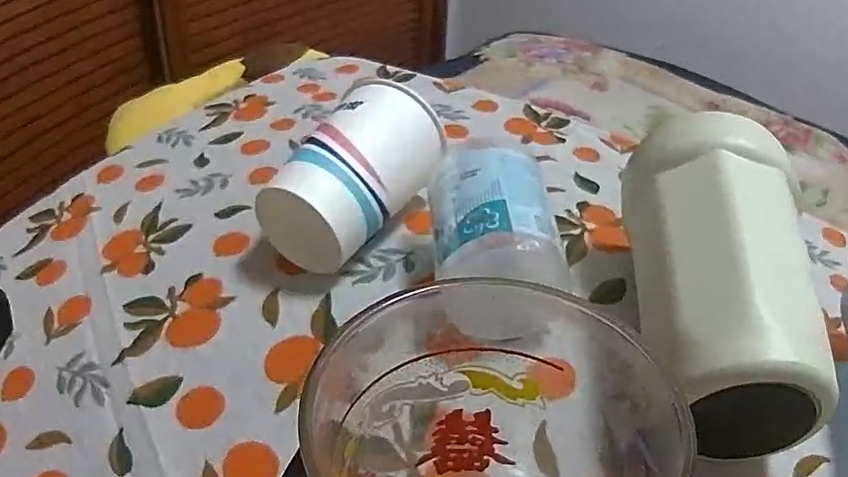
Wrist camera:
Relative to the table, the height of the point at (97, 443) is 0.0 cm.
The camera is 17.8 cm above the table.
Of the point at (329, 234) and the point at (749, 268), the point at (749, 268) is higher.
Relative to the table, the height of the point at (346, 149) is 5.4 cm.
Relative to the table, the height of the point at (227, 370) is 0.0 cm.
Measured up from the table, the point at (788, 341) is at 6.6 cm.
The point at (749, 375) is 5.9 cm above the table.
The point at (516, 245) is 5.2 cm above the table.
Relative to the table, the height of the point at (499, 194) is 5.4 cm.
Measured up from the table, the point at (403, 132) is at 5.3 cm.
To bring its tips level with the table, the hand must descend 6.3 cm.
